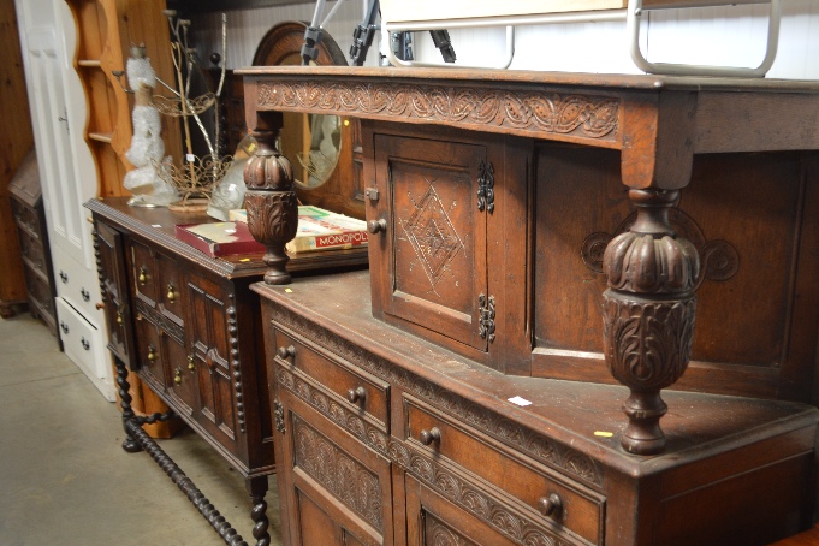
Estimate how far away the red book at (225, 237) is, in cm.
291.2
